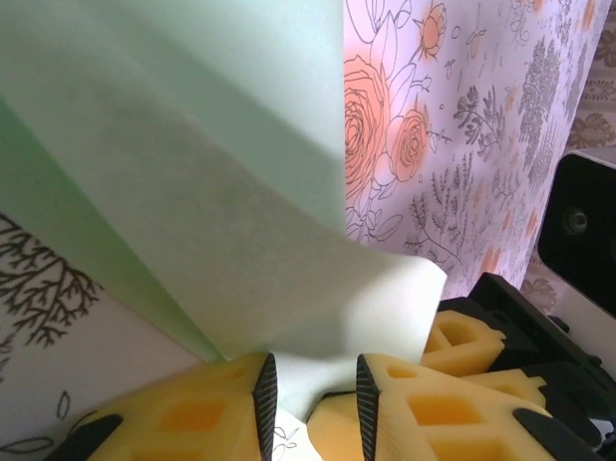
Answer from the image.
Prompt: Tell me the distance from the camera to pixel x=526, y=54. Answer in a sentence.
Response: The estimated depth of pixel x=526, y=54 from the camera is 24.3 centimetres.

Prompt: If I'm looking through this camera, how far away is pixel x=376, y=153? Tell me briefly.
Response: Pixel x=376, y=153 has a depth from the camera of 12.3 centimetres.

Prompt: For this image, is pixel x=600, y=371 less than 20 centimetres away from the camera?
Response: Yes

Prompt: Depth reading at pixel x=172, y=237? Tell me briefly.
Response: Along the camera's viewing axis, pixel x=172, y=237 is 6.9 centimetres out.

Prompt: Work out how far pixel x=192, y=389 is from the camera's viewpoint. Tell me briefly.
Response: Measured from the camera, pixel x=192, y=389 is 7.3 centimetres away.

Prompt: Tell me if pixel x=163, y=311 is beyond 18 centimetres from the camera.
Response: No

Prompt: How far does pixel x=300, y=6 lie from the point of view of this shot? Answer in a sentence.
Response: From the viewpoint of this photo, pixel x=300, y=6 is 7.8 centimetres away.

